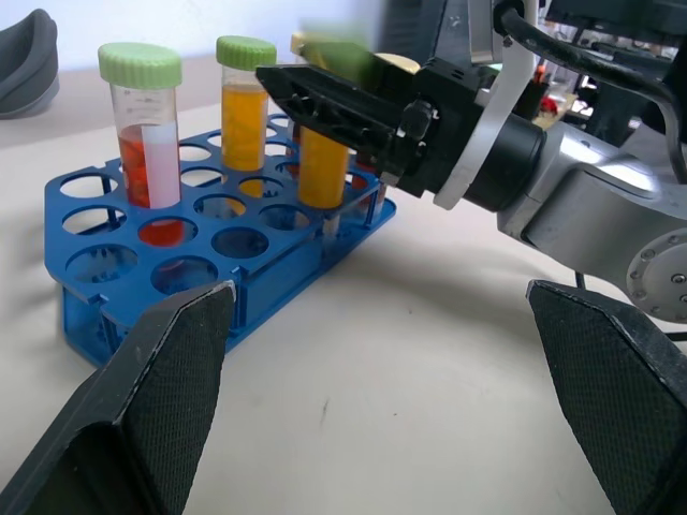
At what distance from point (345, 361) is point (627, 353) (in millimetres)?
162

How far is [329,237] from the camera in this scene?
0.273m

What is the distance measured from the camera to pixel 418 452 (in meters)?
0.181

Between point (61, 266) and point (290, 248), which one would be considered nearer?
point (61, 266)

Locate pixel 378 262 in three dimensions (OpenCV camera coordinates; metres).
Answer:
(0.024, 0.002, 0.296)

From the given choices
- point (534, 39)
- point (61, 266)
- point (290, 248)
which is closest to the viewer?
point (534, 39)

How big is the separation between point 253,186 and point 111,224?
0.087 metres

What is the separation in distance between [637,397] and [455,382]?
15.6 cm

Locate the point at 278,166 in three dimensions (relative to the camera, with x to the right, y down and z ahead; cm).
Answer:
(-4.5, -6.4, 29.5)

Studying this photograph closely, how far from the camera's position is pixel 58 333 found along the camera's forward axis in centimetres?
20.6

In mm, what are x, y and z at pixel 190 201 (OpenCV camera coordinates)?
(-86, -33, 238)

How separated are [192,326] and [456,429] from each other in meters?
0.155

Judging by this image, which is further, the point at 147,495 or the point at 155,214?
the point at 155,214

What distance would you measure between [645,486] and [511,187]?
0.544 feet

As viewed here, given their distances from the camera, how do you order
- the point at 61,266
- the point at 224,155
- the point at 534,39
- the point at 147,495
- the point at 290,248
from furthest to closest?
the point at 224,155
the point at 290,248
the point at 61,266
the point at 534,39
the point at 147,495

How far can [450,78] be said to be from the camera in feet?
0.597

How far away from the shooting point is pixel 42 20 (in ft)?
1.364

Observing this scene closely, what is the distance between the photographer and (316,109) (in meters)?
0.199

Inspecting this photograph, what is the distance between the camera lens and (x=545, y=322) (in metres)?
0.093

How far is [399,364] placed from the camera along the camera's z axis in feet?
0.725

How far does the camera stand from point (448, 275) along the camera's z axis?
0.294 metres

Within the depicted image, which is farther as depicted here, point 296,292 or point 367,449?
point 296,292

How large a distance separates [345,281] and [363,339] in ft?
0.170
